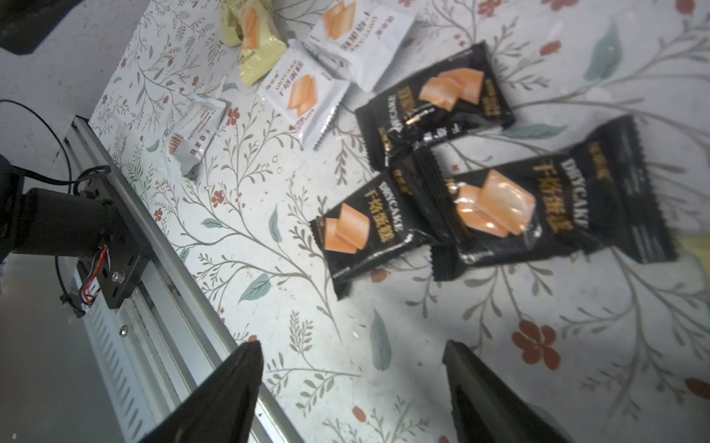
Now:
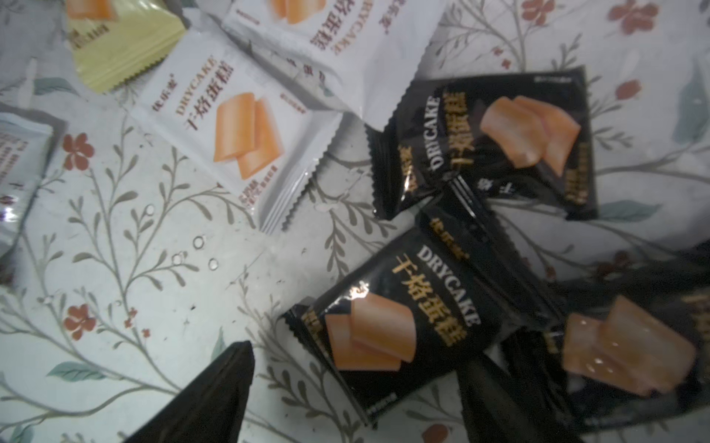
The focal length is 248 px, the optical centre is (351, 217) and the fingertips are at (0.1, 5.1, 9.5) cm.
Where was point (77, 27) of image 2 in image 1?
[244, 53]
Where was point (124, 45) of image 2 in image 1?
[260, 60]
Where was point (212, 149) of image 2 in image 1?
[287, 104]
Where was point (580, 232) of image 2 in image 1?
[499, 147]
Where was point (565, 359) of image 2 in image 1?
[461, 217]
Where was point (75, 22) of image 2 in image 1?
[243, 51]
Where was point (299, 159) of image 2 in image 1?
[327, 107]
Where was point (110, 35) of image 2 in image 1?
[255, 55]
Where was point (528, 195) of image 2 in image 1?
[472, 127]
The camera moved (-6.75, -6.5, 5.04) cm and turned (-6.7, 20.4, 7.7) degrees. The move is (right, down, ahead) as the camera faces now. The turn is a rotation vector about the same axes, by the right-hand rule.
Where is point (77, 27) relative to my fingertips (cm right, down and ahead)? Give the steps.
Same point in image 1: (244, 53)
Lens distortion: small, but non-square pixels can throw off triangulation
Estimated depth ~ 10.7 cm
Right of the camera ~ -11.9 cm
Down from the camera ~ -7.7 cm
Offset = (right, down, depth) - fingertips = (-11.9, -7.7, 10.7) - (0.1, 5.1, 9.5) = (-12.0, -12.8, 1.2) cm
If I closed now, would that point be between the fingertips? no
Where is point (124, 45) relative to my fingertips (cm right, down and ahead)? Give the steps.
Same point in image 1: (260, 60)
Lens distortion: small, but non-square pixels can throw off triangulation
Estimated depth ~ 11.0 cm
Right of the camera ~ -10.1 cm
Down from the camera ~ -7.1 cm
Offset = (right, down, depth) - fingertips = (-10.1, -7.1, 11.0) - (0.1, 5.1, 9.5) = (-10.2, -12.2, 1.5) cm
If I closed now, would that point be between the fingertips? no
